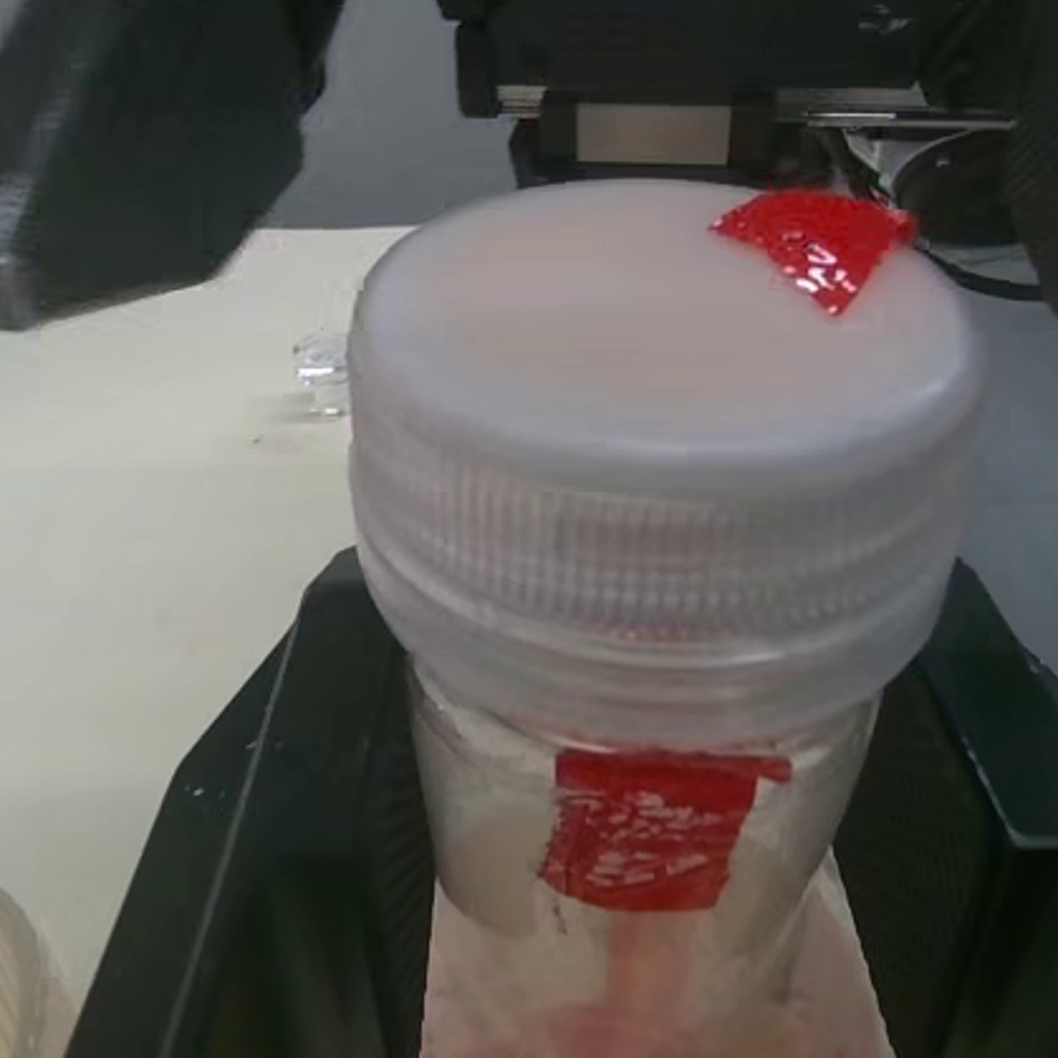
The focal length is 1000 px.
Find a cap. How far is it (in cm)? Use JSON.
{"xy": [579, 576], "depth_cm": 5.1}
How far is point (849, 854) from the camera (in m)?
0.072
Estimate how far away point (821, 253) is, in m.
0.061
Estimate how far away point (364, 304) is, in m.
0.062
